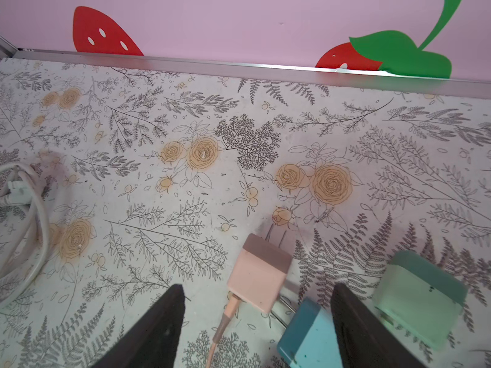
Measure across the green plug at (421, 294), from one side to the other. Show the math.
Physical size ≈ 4.6 cm
Opposite edges: (402, 327), (438, 267)
Apparent size = √((438 - 402)² + (327 - 267)²) = 70 px
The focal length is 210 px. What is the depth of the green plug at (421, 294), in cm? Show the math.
Depth = focal length · physical size / apparent size = 210 · 4.6 / 70 = 13.8 cm
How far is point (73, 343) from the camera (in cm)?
19.8
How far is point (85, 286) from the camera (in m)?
0.22
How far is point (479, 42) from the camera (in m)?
0.20
